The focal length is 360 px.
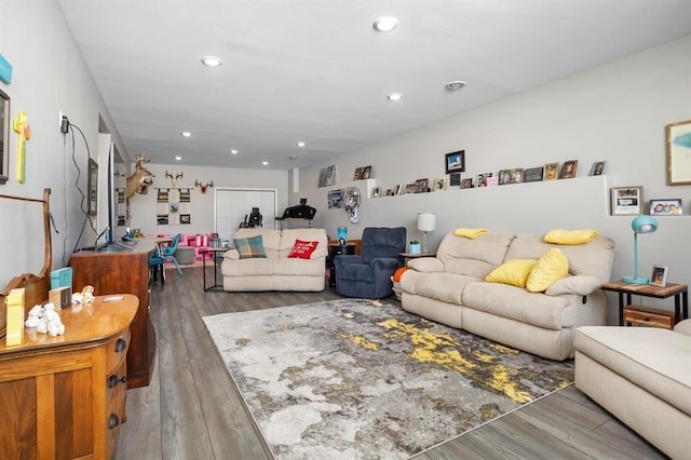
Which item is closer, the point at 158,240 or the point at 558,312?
the point at 558,312

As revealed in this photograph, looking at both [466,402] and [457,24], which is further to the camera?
[457,24]

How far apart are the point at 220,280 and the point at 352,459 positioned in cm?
519

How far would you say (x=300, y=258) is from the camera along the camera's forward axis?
5.48 metres

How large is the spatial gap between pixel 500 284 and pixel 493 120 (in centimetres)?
224

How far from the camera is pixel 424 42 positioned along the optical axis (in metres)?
2.86

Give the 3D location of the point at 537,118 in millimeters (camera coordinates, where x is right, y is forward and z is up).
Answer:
(2115, 3939, 1233)

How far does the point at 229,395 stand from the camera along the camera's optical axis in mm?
2205

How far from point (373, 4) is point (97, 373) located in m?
2.50

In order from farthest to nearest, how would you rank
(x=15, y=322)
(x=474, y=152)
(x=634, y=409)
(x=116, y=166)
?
(x=116, y=166)
(x=474, y=152)
(x=634, y=409)
(x=15, y=322)

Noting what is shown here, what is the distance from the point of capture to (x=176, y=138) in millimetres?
6098

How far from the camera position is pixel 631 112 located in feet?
10.5

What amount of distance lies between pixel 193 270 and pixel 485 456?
7.01 metres

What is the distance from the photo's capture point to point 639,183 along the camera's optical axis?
10.3 ft

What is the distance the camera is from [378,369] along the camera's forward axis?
8.29 ft

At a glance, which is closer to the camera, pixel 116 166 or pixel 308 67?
pixel 308 67

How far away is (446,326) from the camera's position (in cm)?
350

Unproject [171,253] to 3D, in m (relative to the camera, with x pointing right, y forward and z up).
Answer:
(-3.15, 6.45, -0.42)

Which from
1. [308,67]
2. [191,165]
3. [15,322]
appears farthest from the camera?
[191,165]

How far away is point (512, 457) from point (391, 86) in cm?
339

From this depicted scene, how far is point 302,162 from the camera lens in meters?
8.71

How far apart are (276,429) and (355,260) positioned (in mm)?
3545

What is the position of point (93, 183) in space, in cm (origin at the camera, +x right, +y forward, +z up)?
(-227, 321, 42)
